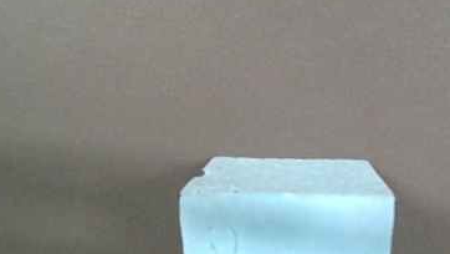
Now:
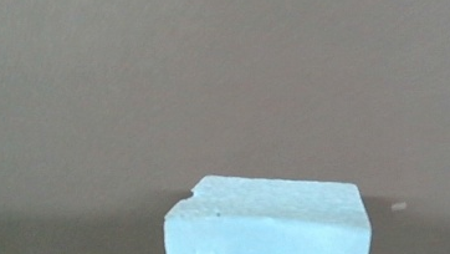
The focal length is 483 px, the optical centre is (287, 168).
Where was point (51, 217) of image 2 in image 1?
[62, 109]
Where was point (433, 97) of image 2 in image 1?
out of view
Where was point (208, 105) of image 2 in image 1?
out of view
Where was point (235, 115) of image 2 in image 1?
[329, 0]
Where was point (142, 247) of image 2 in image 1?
[179, 165]
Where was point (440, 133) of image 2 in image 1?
out of view
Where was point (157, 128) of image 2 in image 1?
[220, 5]
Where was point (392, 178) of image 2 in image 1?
out of view
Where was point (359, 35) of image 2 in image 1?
out of view
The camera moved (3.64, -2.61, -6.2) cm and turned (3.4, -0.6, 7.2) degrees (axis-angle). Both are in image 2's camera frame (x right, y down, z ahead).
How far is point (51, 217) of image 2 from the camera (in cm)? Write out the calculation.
Same point in image 1: (62, 109)
Lens distortion: small
Without the rotation = (62, 109) rotated by (-3.4, 0.6, -7.2) degrees = (65, 166)
Parallax in y = 166 − 217 = -51 px
Pixels from centre = 166 − 168 = -2 px
Depth = (focal length × move down − pixels from centre × move ahead) ÷ parallax = (483 × (-2.61) − (-2) × (-6.2)) ÷ (-51) = (-1260.63 − 12.4) ÷ (-51) = -1273.03 ÷ (-51) = 25.0 cm
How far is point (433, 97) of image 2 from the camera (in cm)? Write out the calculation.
Same point in image 1: out of view, so can't triangulate
Depth ≈ 24.2 cm
